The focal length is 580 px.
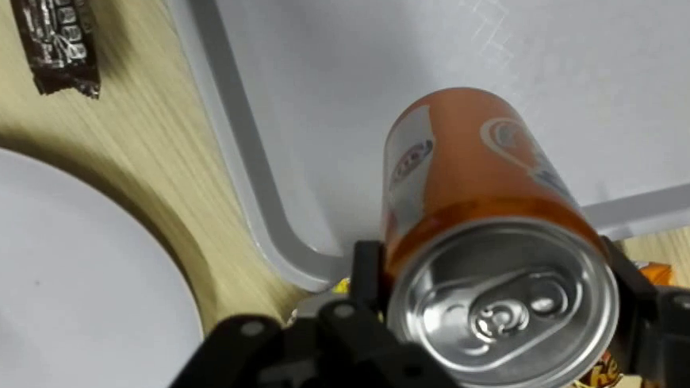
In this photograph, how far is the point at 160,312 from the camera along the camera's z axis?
1.253ft

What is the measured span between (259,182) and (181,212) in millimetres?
59

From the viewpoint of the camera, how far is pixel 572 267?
0.134m

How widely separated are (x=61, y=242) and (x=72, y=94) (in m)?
0.094

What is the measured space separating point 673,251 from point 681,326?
29.6 cm

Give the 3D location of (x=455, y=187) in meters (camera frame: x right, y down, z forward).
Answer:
(0.028, -0.002, 0.145)

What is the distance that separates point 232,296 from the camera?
38.4 cm

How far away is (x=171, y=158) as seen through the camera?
34.4 cm

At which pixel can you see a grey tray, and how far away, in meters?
[576, 89], 0.320 meters

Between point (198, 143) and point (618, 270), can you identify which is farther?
point (198, 143)

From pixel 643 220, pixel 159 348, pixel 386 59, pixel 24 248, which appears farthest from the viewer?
pixel 159 348

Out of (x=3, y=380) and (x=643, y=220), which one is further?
(x=3, y=380)

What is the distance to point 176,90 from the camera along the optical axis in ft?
1.072

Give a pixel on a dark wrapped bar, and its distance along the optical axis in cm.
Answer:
(53, 17), 28.3 cm

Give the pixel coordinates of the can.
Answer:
[469,160]

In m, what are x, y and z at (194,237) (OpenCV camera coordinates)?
(-0.093, 0.027, 0.365)

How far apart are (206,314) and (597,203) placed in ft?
0.859

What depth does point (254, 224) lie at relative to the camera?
342mm

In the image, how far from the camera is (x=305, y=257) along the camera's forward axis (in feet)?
1.181

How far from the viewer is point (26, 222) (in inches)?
14.05
